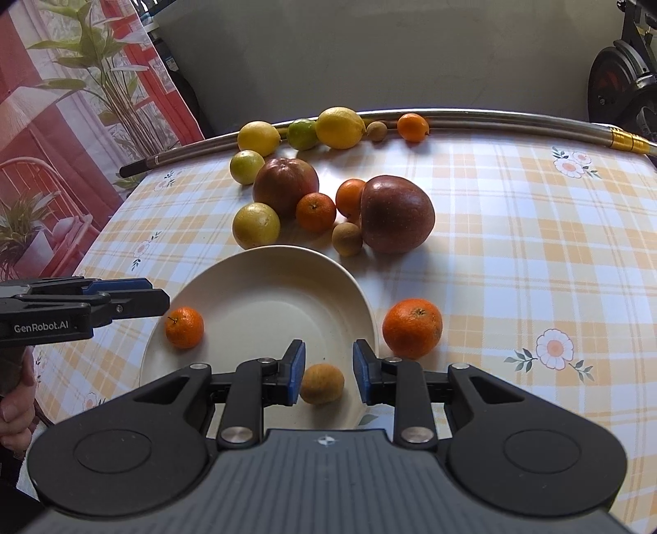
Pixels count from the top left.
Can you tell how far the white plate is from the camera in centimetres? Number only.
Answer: 26.3
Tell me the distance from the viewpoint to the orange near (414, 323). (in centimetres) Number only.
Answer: 18.0
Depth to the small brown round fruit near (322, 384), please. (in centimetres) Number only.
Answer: 16.3
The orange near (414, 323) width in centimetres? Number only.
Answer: 4.0
